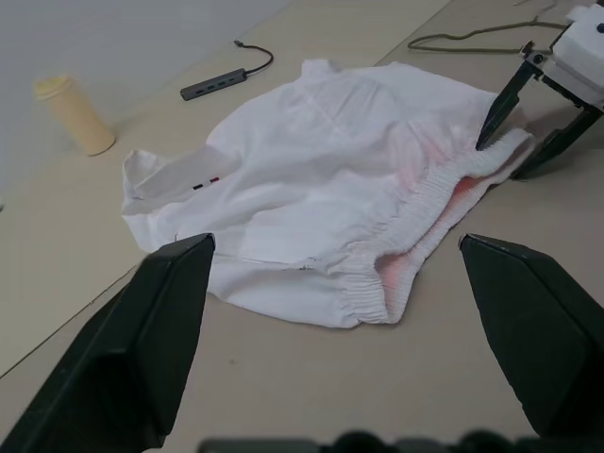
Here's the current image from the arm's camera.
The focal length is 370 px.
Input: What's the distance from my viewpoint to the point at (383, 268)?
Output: 11.3in
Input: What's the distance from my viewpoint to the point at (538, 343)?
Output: 2.8in
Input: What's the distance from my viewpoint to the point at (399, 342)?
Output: 9.6in
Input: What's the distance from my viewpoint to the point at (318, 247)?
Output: 12.4in
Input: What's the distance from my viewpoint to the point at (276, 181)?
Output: 15.3in
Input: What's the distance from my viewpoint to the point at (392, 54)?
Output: 21.7in
